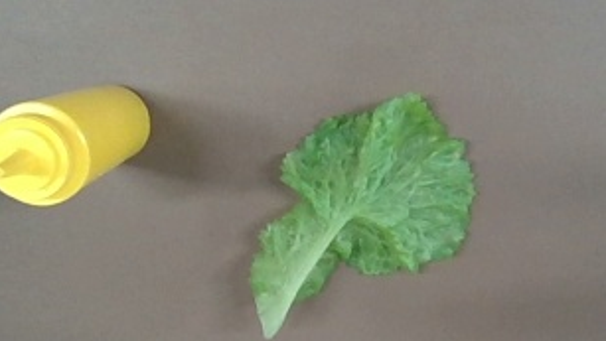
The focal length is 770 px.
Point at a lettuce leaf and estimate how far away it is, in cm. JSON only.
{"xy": [381, 180], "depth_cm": 47.9}
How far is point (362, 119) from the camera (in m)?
0.479
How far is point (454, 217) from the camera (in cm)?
49.7
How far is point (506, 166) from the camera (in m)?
0.495
